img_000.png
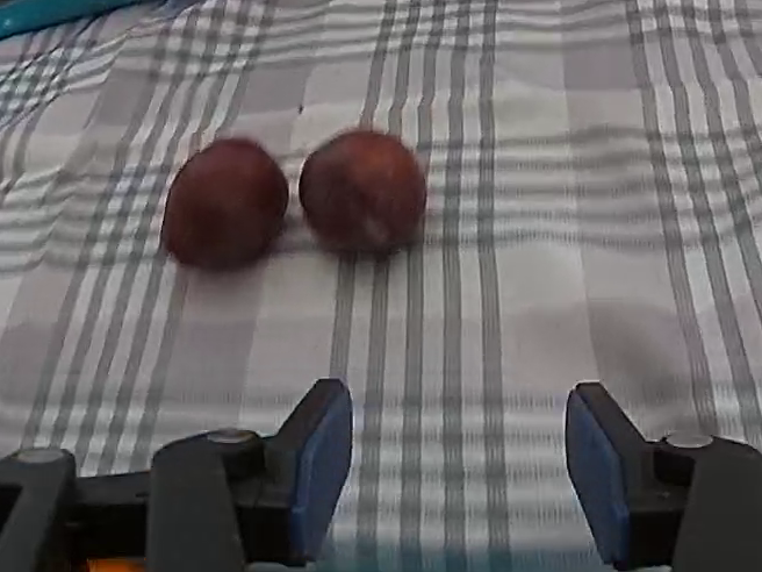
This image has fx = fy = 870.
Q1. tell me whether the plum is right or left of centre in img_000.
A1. left

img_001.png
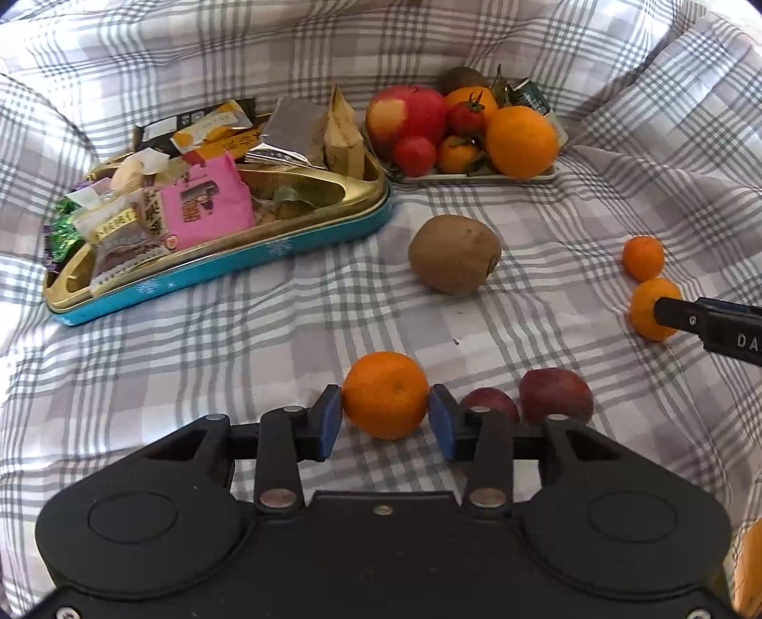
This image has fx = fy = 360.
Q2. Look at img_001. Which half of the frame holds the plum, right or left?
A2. right

